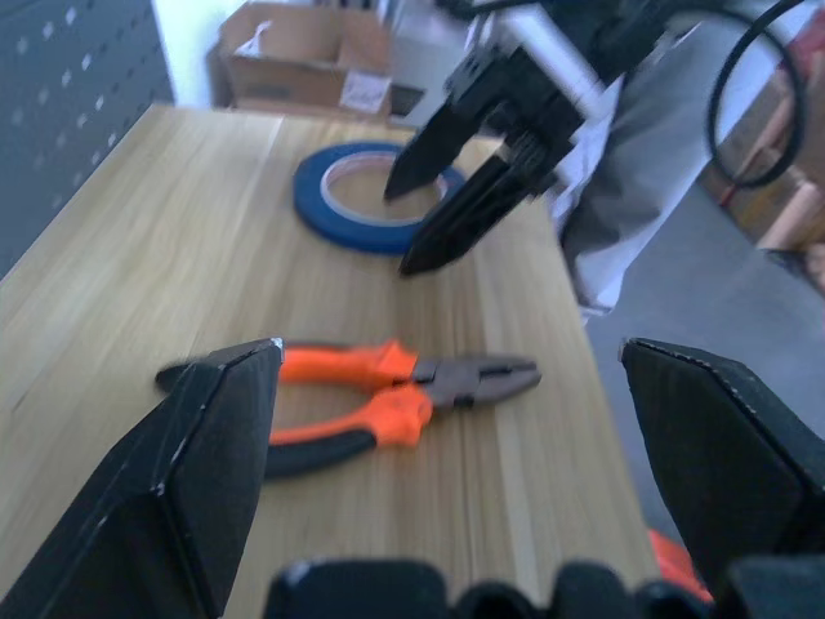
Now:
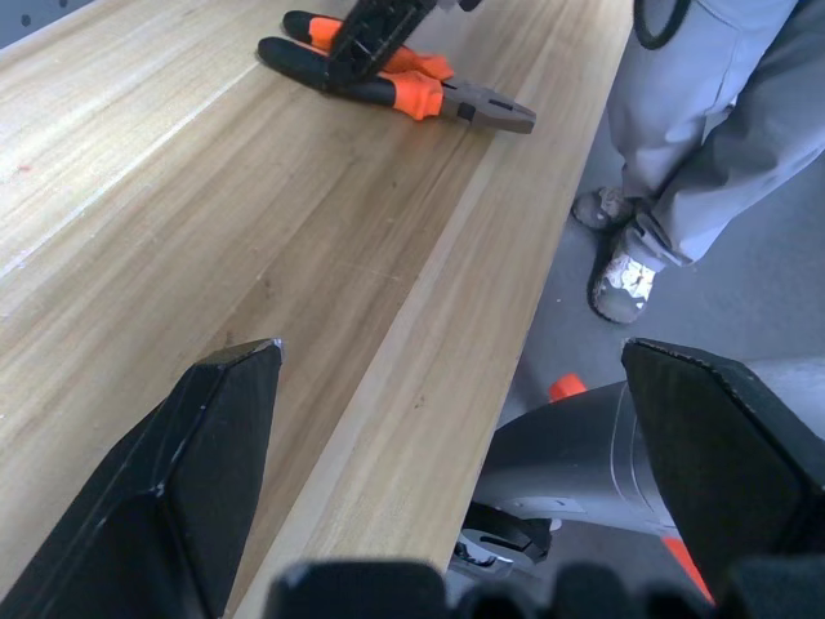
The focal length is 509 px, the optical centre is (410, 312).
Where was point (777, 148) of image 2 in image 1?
[655, 198]
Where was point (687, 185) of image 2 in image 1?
[584, 246]
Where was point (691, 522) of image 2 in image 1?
on the gripper
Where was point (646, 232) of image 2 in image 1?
hidden
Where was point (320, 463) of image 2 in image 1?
out of view
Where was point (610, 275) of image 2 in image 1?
hidden
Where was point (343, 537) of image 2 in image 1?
out of view
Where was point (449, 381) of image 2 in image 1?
out of view
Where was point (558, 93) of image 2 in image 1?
[527, 305]
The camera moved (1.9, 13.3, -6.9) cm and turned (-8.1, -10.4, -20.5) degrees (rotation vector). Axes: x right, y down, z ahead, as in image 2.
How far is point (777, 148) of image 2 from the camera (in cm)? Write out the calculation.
Match in image 1: (655, 198)
Lens distortion: too large to triangulate
Depth ≈ 73.5 cm
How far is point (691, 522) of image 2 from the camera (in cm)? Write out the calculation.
Match in image 1: it moves with the camera, so can't triangulate
Depth ≈ 7.9 cm
